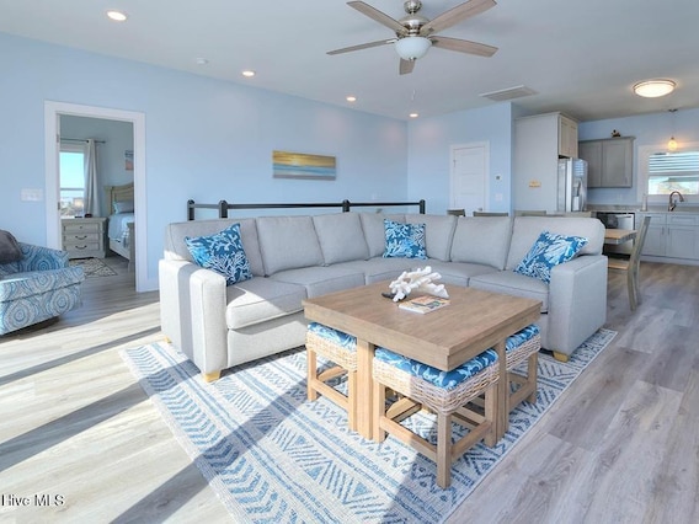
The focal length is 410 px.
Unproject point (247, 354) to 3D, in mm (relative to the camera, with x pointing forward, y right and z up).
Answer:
(2584, -642, -587)

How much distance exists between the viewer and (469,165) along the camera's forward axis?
679cm

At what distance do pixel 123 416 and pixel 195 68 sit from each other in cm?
403

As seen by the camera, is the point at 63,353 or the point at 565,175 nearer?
the point at 63,353

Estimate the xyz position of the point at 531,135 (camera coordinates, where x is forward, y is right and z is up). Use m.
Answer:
(6.36, 2.80, 1.94)

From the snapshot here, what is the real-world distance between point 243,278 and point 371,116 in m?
4.91

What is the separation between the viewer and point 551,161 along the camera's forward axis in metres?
6.17

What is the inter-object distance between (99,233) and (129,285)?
328 cm

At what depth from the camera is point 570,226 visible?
329cm

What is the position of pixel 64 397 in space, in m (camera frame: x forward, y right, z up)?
(2.21, -1.55, -0.74)

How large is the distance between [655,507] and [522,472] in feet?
1.39

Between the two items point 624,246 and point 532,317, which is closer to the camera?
point 532,317

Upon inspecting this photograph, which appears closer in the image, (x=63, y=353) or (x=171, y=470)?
(x=171, y=470)

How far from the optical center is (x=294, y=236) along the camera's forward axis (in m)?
3.53

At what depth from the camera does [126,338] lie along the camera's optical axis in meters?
3.16

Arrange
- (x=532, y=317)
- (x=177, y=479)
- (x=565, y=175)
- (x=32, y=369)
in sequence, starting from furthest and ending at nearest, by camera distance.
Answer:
(x=565, y=175) → (x=32, y=369) → (x=532, y=317) → (x=177, y=479)

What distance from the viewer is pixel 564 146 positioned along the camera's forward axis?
6.33 m

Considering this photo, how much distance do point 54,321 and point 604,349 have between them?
447 centimetres

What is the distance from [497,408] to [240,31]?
3646 millimetres

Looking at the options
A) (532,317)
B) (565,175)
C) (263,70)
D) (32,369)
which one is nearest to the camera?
(532,317)

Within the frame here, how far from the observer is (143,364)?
2665 millimetres

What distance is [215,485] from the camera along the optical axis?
60.4 inches

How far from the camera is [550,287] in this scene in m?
2.82
